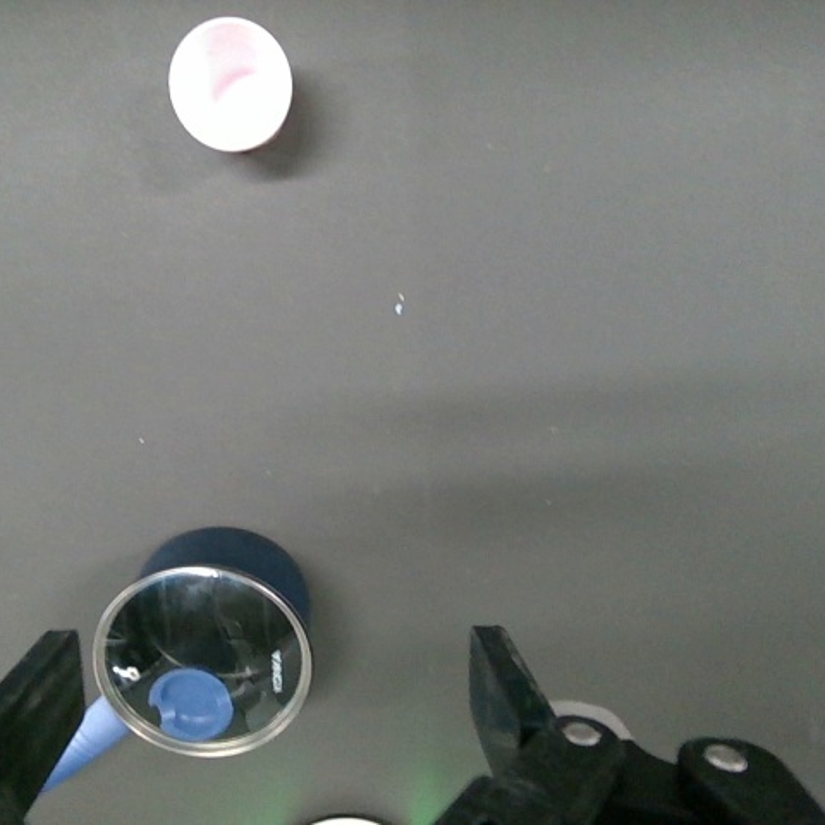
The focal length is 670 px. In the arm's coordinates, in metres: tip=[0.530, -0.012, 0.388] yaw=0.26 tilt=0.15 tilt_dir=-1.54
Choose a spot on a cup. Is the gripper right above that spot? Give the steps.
Cup: at (229, 69)
Spot straight below the gripper: (322, 386)
Error right in the picture: about -0.055 m
Error up in the picture: about 0.221 m
Picture right, in the arm's axes = (cos(yaw), sin(yaw)) = (cos(0.26), sin(0.26)) = (0.966, 0.257)
Picture up, in the arm's axes = (-sin(yaw), cos(yaw)) = (-0.257, 0.966)
Move = error right * picture right + error up * picture up = -0.055 * (0.966, 0.257) + 0.221 * (-0.257, 0.966) = (-0.110, 0.199) m
Target = tip + move = (0.530, -0.012) + (-0.110, 0.199) = (0.420, 0.187) m
Distance to move = sqrt((-0.110)^2 + 0.199^2) = 0.227 m
Lined up (within 0.02 m)? 0.227 >= 0.02, so no
